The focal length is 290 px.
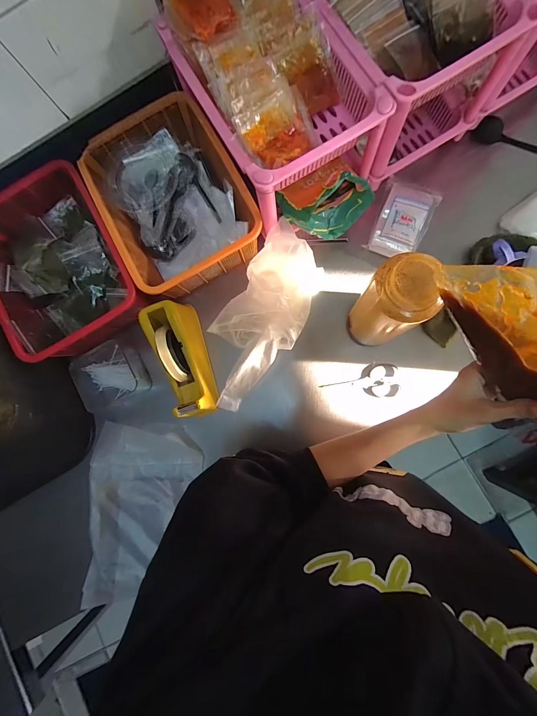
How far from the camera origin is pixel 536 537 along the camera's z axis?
1.209 m

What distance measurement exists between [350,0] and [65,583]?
110.3 centimetres

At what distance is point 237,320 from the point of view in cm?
43.1

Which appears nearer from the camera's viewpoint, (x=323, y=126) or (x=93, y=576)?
(x=323, y=126)

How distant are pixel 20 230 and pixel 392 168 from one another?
68.4cm

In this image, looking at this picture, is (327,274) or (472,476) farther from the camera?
(472,476)

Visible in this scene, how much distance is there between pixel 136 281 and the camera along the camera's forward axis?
461 mm

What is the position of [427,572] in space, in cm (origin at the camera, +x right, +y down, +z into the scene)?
(12.2, 16.5, 22.6)

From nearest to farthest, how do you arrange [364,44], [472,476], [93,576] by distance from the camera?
[364,44] → [93,576] → [472,476]

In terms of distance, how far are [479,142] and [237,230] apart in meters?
0.478

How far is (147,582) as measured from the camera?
0.687 ft

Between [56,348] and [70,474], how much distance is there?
0.917 ft

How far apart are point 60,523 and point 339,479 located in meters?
0.591

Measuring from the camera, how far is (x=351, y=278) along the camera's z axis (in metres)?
0.541

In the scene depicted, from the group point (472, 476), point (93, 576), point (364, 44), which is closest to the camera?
point (364, 44)

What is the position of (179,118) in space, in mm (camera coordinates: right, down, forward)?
(-159, -426, 523)

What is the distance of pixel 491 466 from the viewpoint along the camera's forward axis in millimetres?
1252

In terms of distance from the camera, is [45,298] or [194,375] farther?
[45,298]

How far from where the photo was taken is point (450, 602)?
0.210 meters

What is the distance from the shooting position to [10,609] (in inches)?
22.56

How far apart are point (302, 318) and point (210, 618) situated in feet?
1.264

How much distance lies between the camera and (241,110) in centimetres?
36.7

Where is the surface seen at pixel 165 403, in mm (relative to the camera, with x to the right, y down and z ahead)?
(-215, 94, 616)
